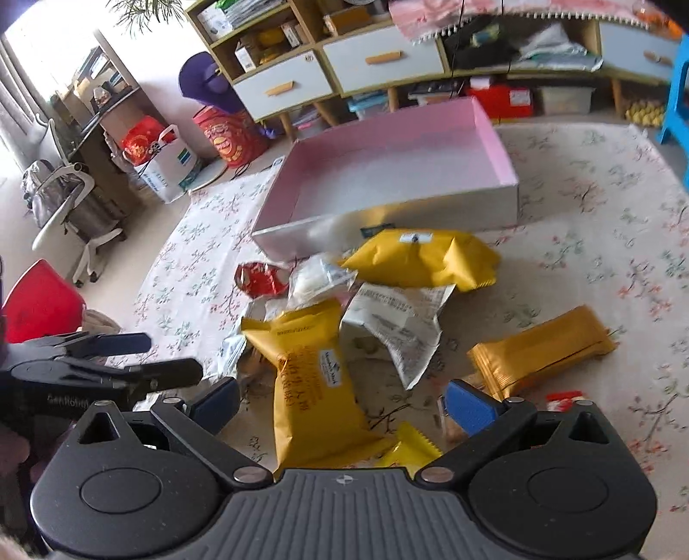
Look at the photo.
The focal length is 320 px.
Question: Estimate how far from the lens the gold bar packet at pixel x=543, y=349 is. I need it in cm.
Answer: 16.6 centimetres

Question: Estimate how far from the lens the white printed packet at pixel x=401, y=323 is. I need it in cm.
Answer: 19.2 centimetres

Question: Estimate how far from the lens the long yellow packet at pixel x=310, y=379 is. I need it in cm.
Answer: 18.2 centimetres

